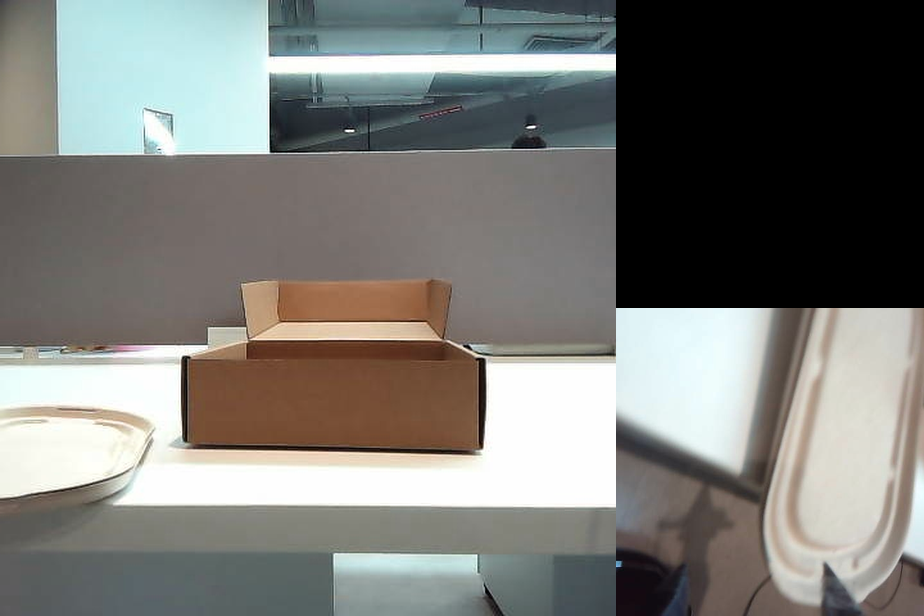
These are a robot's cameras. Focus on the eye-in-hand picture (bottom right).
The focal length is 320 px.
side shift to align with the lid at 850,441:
right: 4 centimeters
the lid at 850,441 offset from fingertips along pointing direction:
8 centimeters
